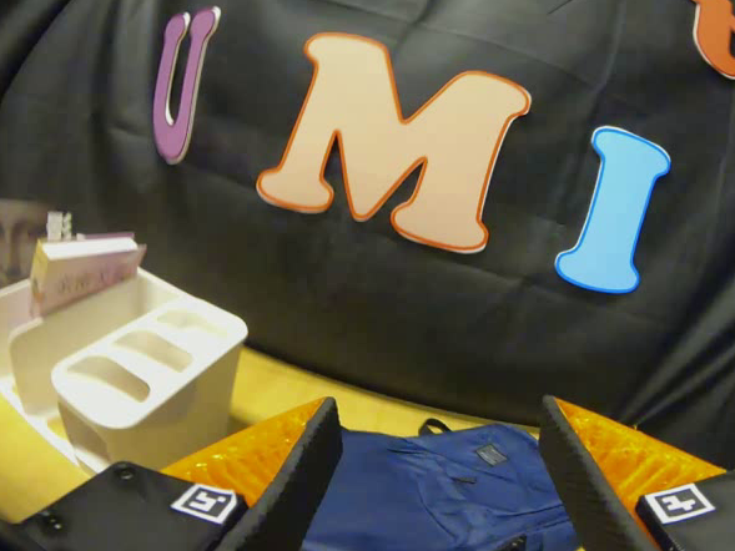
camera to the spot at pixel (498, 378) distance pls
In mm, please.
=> 637mm
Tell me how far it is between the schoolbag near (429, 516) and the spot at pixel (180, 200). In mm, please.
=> 670mm
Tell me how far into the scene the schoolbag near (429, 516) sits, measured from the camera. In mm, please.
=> 338mm
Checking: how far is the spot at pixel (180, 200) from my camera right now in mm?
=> 666mm
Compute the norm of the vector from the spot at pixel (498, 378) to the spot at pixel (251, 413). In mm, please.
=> 405mm
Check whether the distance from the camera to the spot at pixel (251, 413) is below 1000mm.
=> yes
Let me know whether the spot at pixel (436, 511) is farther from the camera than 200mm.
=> yes
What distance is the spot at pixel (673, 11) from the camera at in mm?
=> 417mm
